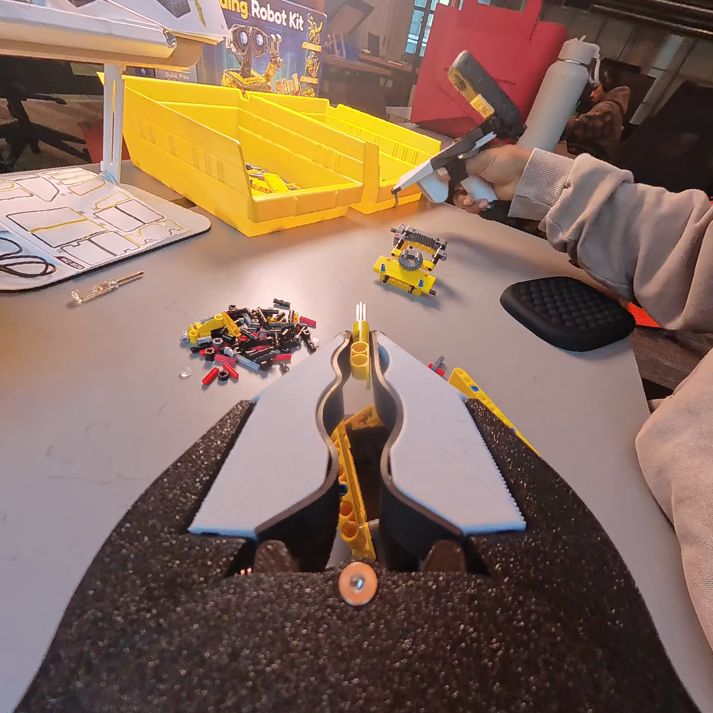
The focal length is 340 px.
Q1. Farther one, the surface at (94, 287) or the yellow perforated plastic beam located at (359, 355)?
A1. The surface at (94, 287)

Q2. Farther one, the surface at (441, 55) or the surface at (624, 112)?
A2. The surface at (624, 112)

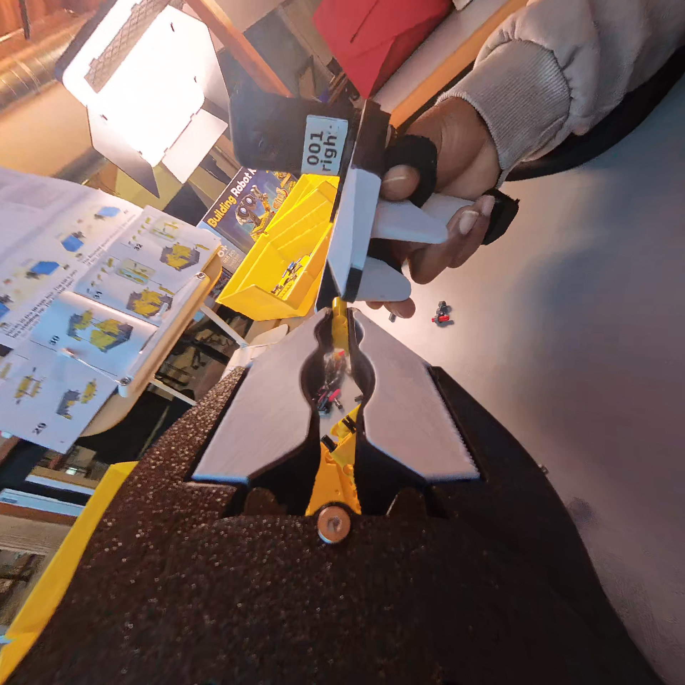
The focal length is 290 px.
Q3. Farther one, the surface at (16, 426) or the open instruction booklet located at (92, 296)?
A3. The open instruction booklet located at (92, 296)

Q4. Farther one, the thin yellow beam located at (339, 326) or the grey table located at (556, 333)?
A4. The grey table

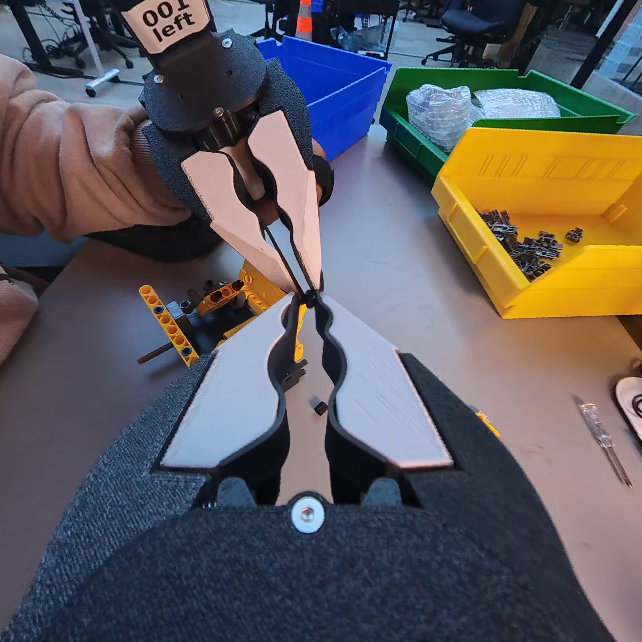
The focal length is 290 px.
Q5. Farther one, the grey tabletop located at (397, 239) or the blue bin located at (325, 84)?
A5. The blue bin

Q6. Farther one, the surface at (312, 345) or the surface at (357, 458)?
A6. The surface at (312, 345)

